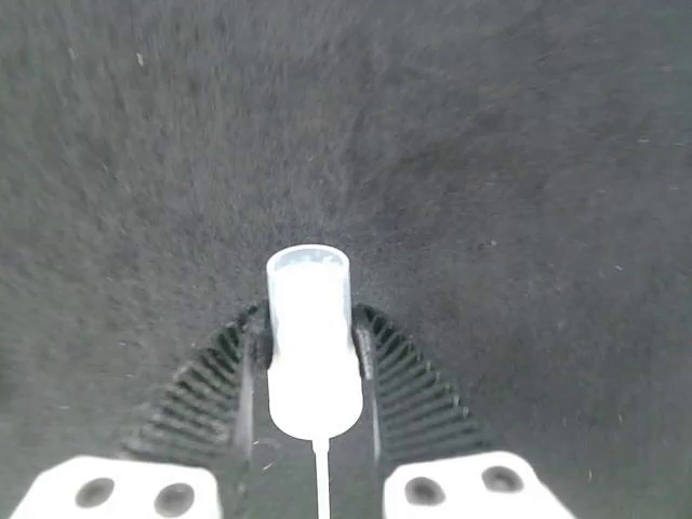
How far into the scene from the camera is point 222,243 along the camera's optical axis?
166 millimetres

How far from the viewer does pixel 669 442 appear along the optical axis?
195mm

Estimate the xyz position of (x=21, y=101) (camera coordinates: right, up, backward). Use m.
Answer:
(-0.101, 0.049, -0.155)

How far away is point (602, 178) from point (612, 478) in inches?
4.84

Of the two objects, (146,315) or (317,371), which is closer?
(317,371)

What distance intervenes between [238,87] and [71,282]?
8.7 cm

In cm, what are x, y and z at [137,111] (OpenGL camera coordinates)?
(-6.4, 4.5, -15.6)

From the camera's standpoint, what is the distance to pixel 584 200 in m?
0.170

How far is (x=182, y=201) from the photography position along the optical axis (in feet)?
0.532

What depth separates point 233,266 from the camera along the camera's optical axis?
0.551 feet

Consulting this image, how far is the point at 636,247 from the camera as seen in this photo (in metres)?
0.175

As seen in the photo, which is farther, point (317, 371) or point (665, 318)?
point (665, 318)

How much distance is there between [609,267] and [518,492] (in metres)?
0.127

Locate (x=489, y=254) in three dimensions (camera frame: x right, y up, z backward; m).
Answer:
(0.053, 0.000, -0.173)

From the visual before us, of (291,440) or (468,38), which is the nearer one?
(468,38)

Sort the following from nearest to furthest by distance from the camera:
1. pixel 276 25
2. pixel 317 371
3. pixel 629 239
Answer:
pixel 317 371
pixel 276 25
pixel 629 239

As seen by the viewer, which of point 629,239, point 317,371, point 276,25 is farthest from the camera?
point 629,239

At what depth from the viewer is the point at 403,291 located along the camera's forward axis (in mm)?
174

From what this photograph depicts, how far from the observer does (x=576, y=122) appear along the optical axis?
16.3 centimetres

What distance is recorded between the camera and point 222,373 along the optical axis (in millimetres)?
102

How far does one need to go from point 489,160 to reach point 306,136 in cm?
6.2

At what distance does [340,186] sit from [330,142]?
15 millimetres

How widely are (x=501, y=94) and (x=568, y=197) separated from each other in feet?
0.141
